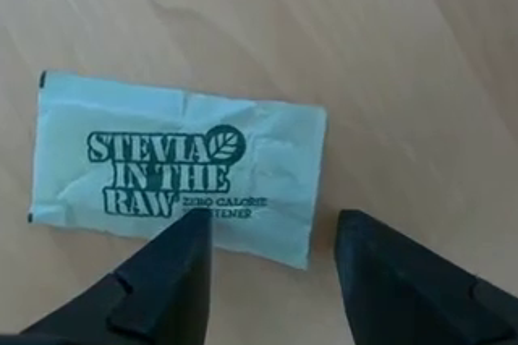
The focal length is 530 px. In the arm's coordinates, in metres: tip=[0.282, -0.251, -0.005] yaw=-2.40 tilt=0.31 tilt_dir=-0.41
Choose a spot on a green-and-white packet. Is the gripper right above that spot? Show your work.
Green-and-white packet: at (174, 183)
Where the gripper would land: (260, 229)
Gap right in the picture: about -0.019 m
Gap up in the picture: about 0.009 m
Picture right, in the arm's axes = (cos(yaw), sin(yaw)) = (cos(-2.40), sin(-2.40)) = (-0.737, -0.675)
Picture up, in the arm's axes = (-sin(yaw), cos(yaw)) = (0.675, -0.737)
Move = gap right * picture right + gap up * picture up = -0.019 * (-0.737, -0.675) + 0.009 * (0.675, -0.737) = (0.020, 0.006) m
Target = tip + move = (0.282, -0.251) + (0.020, 0.006) = (0.302, -0.245) m
Distance to move = sqrt(0.020^2 + 0.006^2) = 0.021 m
Lined up (within 0.02 m)? 0.021 >= 0.02, so no
